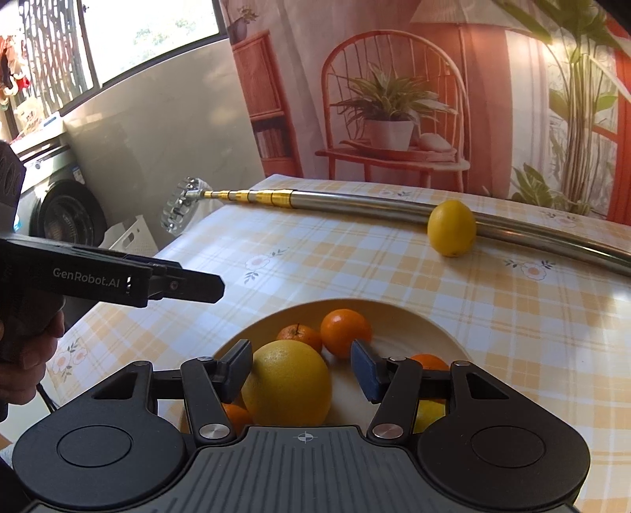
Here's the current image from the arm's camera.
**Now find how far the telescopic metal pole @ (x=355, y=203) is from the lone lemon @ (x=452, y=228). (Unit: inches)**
6.1 inches

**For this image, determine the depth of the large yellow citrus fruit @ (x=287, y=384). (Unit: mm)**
115 millimeters

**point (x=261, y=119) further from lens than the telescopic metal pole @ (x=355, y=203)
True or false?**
true

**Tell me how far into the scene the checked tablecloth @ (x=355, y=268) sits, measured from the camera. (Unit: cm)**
31.1 centimeters

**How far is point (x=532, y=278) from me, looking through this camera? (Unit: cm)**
23.6 centimeters

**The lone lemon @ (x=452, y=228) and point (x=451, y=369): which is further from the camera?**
the lone lemon @ (x=452, y=228)

